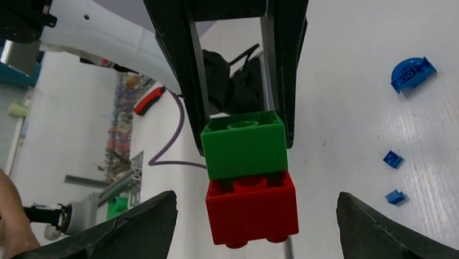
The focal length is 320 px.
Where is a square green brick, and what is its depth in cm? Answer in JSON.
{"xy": [245, 144], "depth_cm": 12.2}
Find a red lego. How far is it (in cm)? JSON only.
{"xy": [250, 208], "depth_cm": 11.5}
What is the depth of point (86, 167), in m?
2.27
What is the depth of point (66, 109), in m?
2.29
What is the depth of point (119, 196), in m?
0.96
